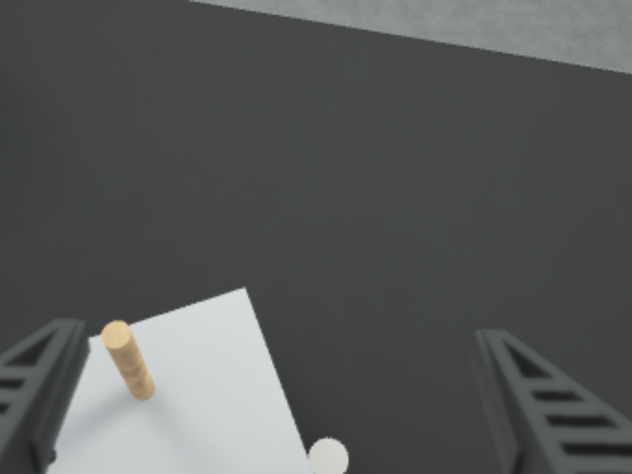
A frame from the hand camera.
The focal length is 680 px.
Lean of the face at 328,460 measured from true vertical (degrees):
90
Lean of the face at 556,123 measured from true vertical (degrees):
90
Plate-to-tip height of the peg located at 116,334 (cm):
6
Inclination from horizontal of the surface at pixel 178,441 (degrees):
0
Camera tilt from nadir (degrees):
30
